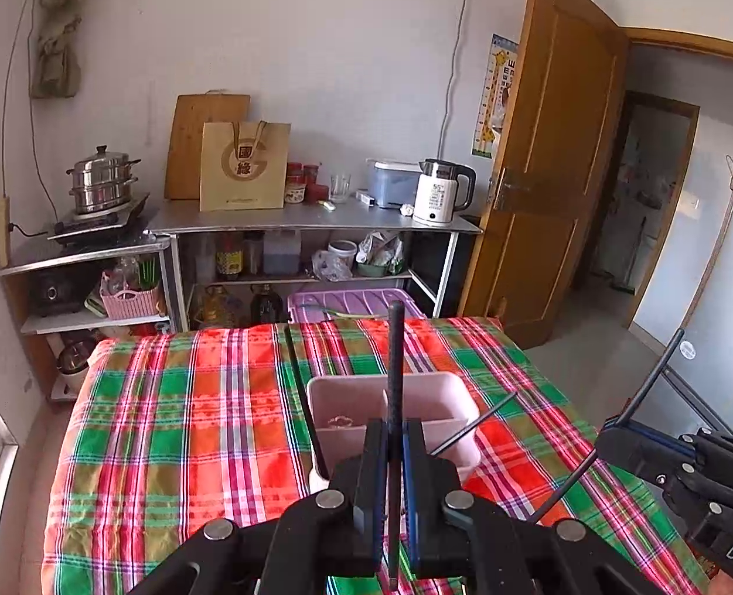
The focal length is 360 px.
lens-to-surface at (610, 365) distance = 194.7 cm
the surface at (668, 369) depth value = 79.7 cm
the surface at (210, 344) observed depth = 55.2 cm
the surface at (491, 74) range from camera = 148.4 cm
